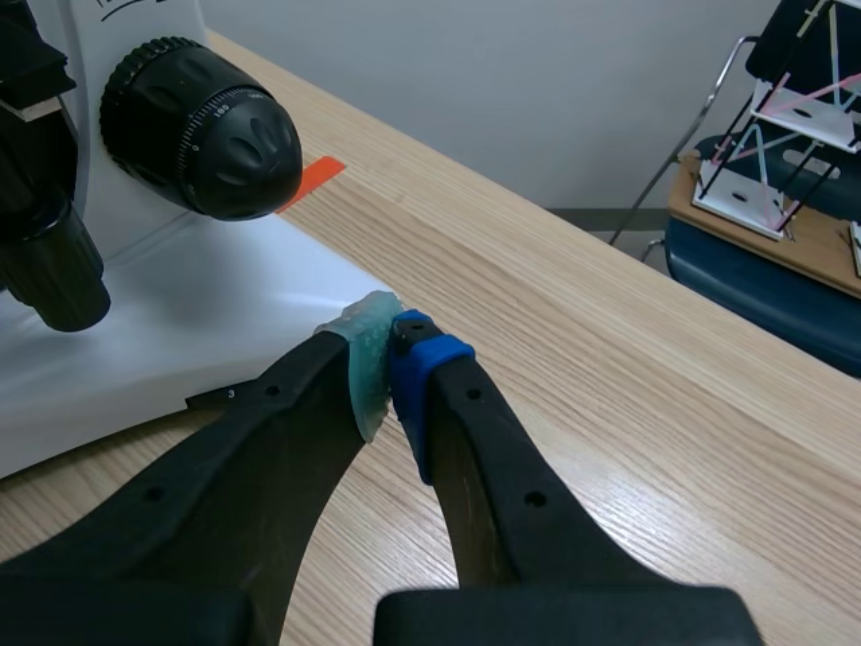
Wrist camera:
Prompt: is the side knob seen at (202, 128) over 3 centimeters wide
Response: yep

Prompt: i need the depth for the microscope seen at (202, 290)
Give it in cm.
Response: approx. 23.4 centimeters

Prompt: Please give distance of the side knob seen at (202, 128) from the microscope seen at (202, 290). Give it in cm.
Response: approx. 8.5 centimeters

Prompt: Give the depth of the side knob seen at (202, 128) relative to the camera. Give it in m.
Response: approx. 0.170 meters

